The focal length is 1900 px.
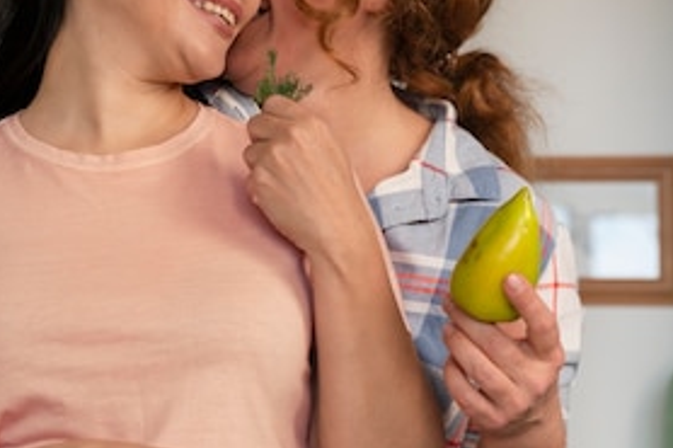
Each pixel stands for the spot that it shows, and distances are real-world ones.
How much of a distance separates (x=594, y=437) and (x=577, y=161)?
24.4 inches

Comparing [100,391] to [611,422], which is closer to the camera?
[100,391]

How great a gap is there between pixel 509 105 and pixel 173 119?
64cm

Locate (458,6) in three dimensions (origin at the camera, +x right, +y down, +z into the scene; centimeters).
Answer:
(14, -24, 213)

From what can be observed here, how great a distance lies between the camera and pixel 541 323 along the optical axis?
4.66 feet

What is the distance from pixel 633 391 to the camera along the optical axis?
169 inches

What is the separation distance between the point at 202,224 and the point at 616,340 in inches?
110

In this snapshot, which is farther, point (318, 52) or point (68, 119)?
point (318, 52)

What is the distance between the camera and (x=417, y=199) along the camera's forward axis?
1.99m

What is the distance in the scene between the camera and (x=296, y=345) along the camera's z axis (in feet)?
5.17

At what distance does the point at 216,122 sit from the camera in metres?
1.75

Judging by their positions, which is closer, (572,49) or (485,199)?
(485,199)

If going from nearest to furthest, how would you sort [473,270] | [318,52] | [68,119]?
1. [473,270]
2. [68,119]
3. [318,52]

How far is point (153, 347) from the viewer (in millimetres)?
1522

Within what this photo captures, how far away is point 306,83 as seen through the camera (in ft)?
6.91

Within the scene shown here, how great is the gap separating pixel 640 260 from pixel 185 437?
2936 millimetres

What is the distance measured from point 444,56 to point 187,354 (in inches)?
31.7

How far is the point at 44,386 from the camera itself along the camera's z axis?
1.52m

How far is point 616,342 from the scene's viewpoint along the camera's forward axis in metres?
4.30

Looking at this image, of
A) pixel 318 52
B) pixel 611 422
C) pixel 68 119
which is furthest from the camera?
pixel 611 422

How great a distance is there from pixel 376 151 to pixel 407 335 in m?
0.47

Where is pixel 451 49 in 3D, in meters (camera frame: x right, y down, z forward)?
(0.13, -0.20, 2.23)

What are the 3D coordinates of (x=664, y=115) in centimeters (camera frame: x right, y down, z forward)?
(74, -25, 436)
